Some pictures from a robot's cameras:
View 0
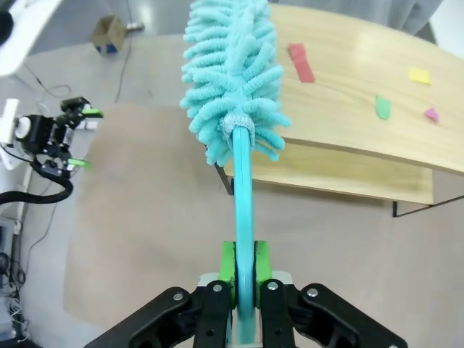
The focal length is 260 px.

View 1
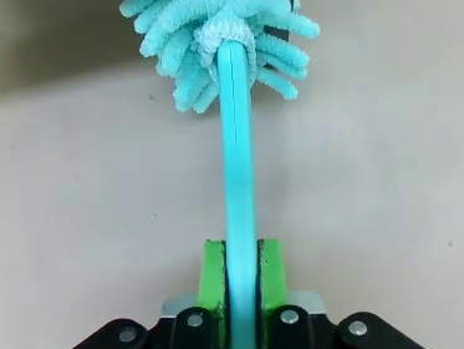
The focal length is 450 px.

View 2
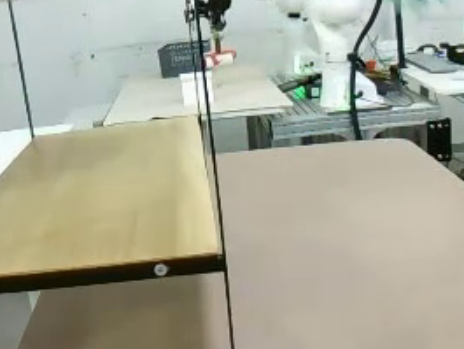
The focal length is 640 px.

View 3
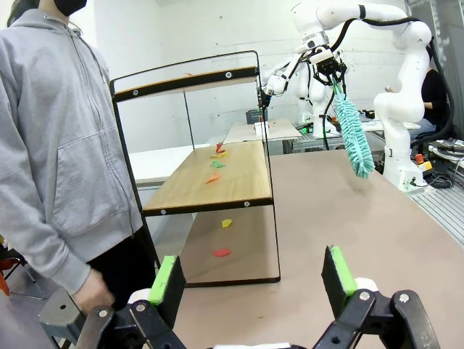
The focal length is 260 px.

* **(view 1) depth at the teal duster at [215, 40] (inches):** 5.6
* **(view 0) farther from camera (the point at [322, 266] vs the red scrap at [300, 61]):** point at [322, 266]
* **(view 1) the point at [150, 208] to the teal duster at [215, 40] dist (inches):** 4.9
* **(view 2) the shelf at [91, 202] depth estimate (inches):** 18.6
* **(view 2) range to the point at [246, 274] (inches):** 27.4
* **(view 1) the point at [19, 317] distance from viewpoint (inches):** 9.5
